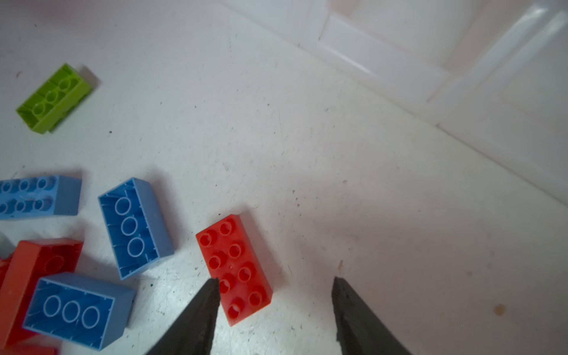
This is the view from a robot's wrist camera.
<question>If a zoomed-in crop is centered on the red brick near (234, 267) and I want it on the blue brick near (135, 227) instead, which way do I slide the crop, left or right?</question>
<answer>left</answer>
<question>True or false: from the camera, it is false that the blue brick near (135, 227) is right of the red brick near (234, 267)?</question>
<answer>true</answer>
